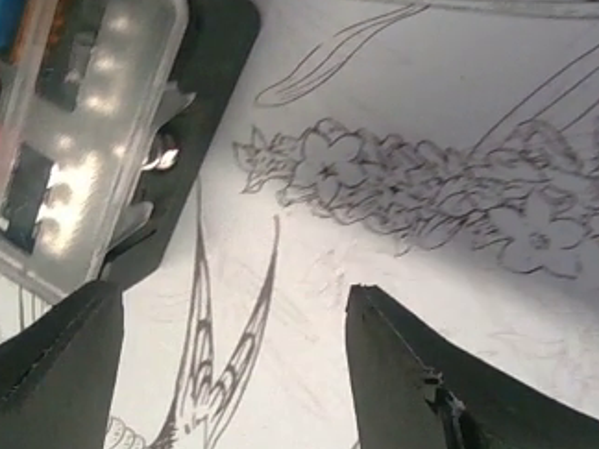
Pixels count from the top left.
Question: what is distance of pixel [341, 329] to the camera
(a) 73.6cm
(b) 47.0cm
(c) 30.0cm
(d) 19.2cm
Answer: d

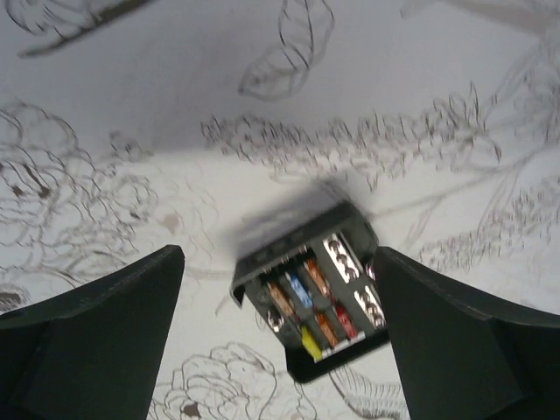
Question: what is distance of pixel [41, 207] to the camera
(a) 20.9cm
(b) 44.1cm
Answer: a

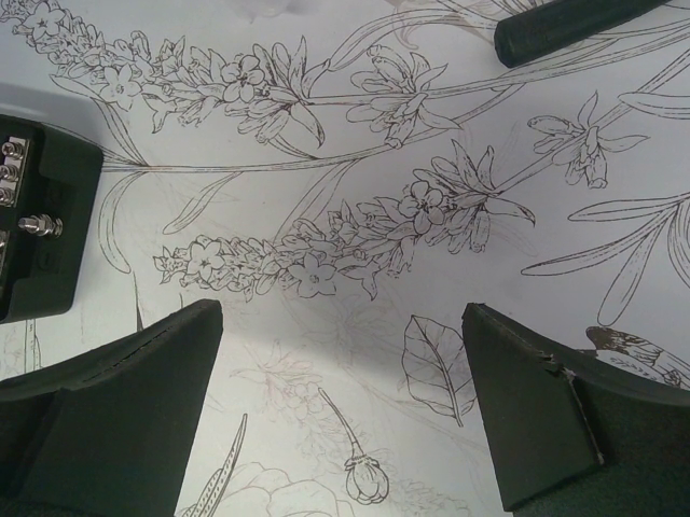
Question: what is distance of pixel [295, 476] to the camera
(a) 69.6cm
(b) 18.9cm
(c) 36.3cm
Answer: b

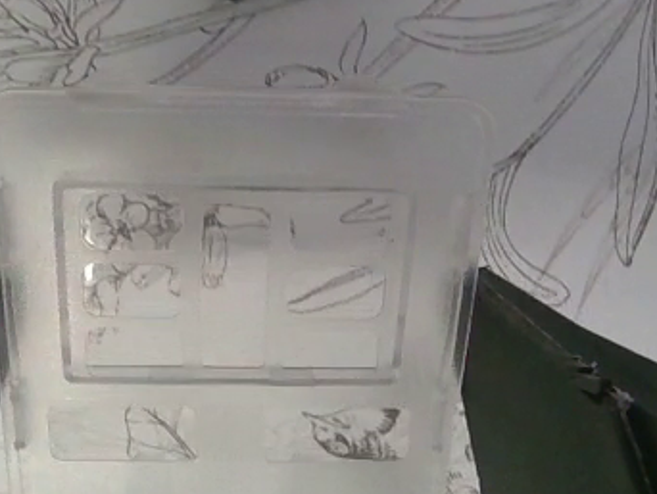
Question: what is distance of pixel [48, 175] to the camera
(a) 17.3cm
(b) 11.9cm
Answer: b

